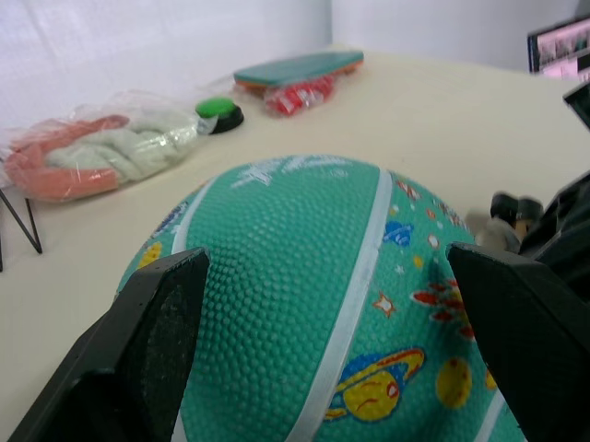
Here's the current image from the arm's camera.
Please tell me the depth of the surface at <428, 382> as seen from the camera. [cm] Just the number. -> 8.9
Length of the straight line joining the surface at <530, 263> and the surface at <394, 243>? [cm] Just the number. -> 3.5
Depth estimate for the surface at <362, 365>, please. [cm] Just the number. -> 8.5
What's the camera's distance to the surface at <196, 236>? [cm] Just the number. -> 11.6
